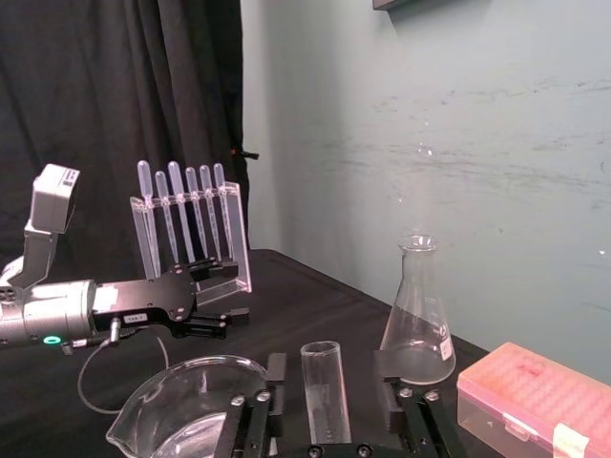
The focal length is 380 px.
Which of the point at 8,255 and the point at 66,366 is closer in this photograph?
the point at 66,366

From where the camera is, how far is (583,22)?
1.750 ft

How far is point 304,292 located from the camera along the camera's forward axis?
0.651 metres

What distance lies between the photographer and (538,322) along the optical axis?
0.683m

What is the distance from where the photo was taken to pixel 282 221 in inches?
55.30

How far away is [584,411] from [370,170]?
0.732m

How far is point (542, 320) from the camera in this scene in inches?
26.69

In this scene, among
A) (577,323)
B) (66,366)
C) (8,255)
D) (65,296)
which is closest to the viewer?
(65,296)

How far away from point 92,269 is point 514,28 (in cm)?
123.0

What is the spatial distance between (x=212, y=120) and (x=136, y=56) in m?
0.260

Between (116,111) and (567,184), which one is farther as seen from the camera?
(116,111)

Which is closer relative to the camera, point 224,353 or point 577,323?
point 224,353

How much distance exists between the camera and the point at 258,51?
4.170 ft

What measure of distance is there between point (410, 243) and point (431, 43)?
20.72 inches

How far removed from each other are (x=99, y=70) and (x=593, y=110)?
114.4 cm

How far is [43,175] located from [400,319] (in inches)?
14.24

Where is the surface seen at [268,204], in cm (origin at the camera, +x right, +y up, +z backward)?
(-15.7, 11.8, -146.0)

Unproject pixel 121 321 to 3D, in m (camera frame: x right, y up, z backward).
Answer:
(-0.188, -0.087, -0.375)

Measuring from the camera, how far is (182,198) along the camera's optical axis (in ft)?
1.904

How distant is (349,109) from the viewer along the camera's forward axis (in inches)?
38.13

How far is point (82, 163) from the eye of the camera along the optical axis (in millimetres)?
1081

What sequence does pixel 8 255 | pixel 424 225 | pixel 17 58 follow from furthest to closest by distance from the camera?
pixel 8 255 → pixel 17 58 → pixel 424 225

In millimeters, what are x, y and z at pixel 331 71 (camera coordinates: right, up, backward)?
(59, 434, -990)
